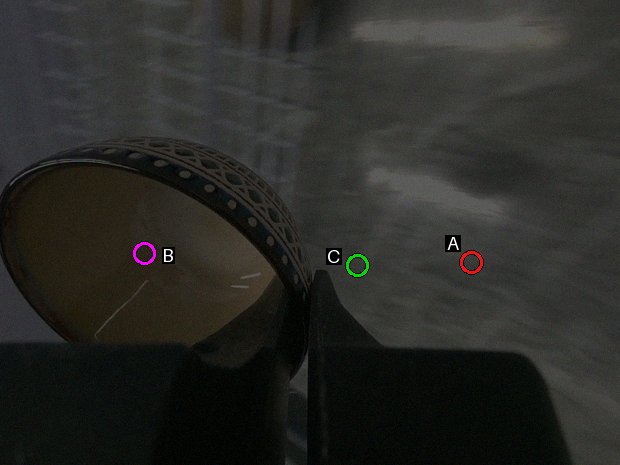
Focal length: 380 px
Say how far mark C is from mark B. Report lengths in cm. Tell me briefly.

Approximately 19 cm.

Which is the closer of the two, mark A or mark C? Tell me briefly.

Closer: mark A

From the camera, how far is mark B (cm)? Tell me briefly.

17 cm, roughly.

